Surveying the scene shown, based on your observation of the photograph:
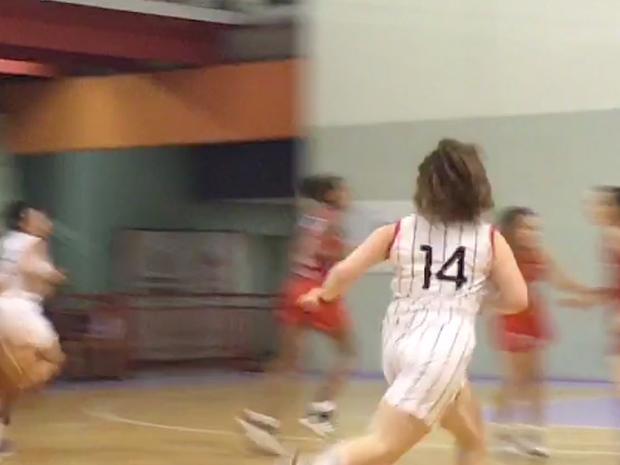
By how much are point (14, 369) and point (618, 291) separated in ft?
12.4

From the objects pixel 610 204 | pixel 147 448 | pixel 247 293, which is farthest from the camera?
pixel 247 293

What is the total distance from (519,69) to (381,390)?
13.2ft

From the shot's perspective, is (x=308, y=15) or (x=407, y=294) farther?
(x=308, y=15)

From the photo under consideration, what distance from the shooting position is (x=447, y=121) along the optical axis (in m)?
20.5

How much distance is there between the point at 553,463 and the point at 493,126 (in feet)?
31.6

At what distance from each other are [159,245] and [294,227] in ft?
7.06

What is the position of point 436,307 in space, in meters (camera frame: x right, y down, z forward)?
(0.48, 0.28, 6.72)

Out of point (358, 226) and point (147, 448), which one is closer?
point (147, 448)

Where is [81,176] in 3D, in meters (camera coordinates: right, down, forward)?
(-3.15, -0.77, 24.37)

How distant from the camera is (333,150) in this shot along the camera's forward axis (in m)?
21.3

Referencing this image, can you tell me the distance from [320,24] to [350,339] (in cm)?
971

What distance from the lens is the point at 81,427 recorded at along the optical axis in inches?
560

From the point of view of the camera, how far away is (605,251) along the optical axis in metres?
10.5

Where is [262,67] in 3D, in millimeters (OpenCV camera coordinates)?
(-575, -1994, 21420)

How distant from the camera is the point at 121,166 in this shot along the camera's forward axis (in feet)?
81.0

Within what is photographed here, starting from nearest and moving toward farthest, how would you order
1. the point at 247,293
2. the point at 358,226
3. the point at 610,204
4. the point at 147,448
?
the point at 610,204, the point at 147,448, the point at 358,226, the point at 247,293

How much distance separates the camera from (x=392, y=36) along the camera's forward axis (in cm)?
2092

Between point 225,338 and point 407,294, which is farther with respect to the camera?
point 225,338

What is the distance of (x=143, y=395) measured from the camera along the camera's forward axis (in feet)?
60.1

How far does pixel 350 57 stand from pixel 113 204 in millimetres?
4988

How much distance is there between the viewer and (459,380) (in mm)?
6686

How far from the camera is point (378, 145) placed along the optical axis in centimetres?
2100
